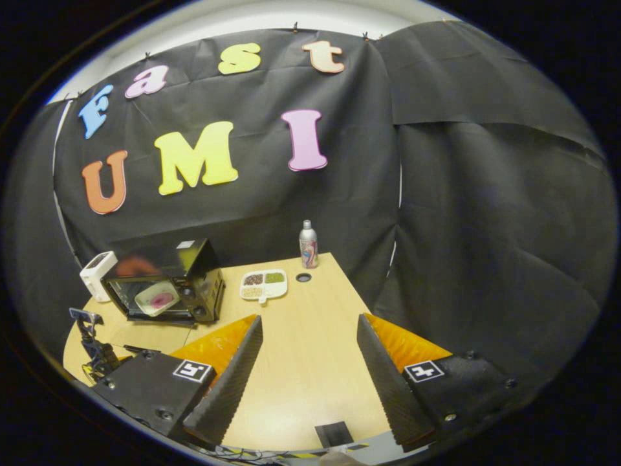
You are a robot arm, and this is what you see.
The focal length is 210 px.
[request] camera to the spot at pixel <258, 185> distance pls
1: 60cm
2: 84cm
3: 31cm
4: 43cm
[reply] 2
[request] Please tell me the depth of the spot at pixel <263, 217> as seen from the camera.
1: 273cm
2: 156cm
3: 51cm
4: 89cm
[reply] 4
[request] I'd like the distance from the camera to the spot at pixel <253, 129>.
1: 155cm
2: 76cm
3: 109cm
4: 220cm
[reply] 2
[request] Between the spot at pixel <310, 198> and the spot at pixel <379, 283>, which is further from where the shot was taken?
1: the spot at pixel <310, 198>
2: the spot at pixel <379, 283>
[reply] 2
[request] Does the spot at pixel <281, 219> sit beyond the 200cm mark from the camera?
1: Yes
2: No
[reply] 2
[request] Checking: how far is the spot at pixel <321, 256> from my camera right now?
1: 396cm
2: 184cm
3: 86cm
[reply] 3
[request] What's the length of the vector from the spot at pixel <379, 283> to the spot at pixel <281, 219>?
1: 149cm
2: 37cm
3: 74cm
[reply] 3
